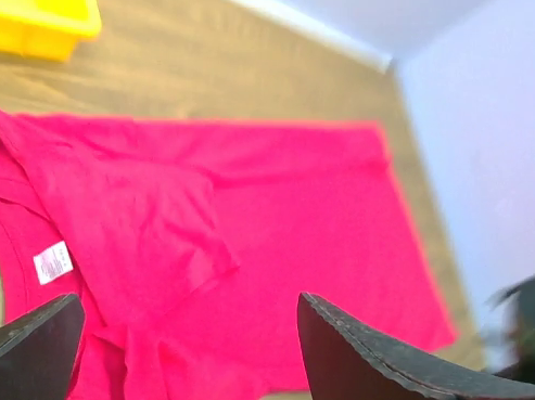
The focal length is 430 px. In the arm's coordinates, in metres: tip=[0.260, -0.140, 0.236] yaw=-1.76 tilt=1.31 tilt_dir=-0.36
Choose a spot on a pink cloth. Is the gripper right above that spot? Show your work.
Pink cloth: at (196, 228)
Where the gripper would land: (42, 369)
Offset right in the image ≈ 0.136 m
Offset up in the image ≈ 0.152 m
Image right, in the arm's axes = (cos(yaw), sin(yaw)) = (cos(-1.76), sin(-1.76)) = (-0.188, -0.982)
Image up, in the arm's axes = (-sin(yaw), cos(yaw)) = (0.982, -0.188)
Move = offset right × image right + offset up × image up = 0.136 × (-0.188, -0.982) + 0.152 × (0.982, -0.188) = (0.124, -0.162) m
New position = tip + move = (0.260, -0.140) + (0.124, -0.162) = (0.384, -0.302) m
Distance to move = √(0.124² + (-0.162)²) = 0.204 m
Lined up (within 0.02 m)? 0.204 ≥ 0.02, so no
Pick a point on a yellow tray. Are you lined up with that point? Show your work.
Yellow tray: at (30, 23)
Where the gripper would land: (42, 369)
Offset right in the image ≈ -0.058 m
Offset up in the image ≈ 0.276 m
Image right, in the arm's axes = (cos(yaw), sin(yaw)) = (cos(-1.76), sin(-1.76)) = (-0.188, -0.982)
Image up, in the arm's axes = (-sin(yaw), cos(yaw)) = (0.982, -0.188)
Move = offset right × image right + offset up × image up = -0.058 × (-0.188, -0.982) + 0.276 × (0.982, -0.188) = (0.282, 0.005) m
New position = tip + move = (0.260, -0.140) + (0.282, 0.005) = (0.542, -0.135) m
Distance to move = √(0.282² + 0.005²) = 0.282 m
Lined up (within 0.02 m)? 0.282 ≥ 0.02, so no
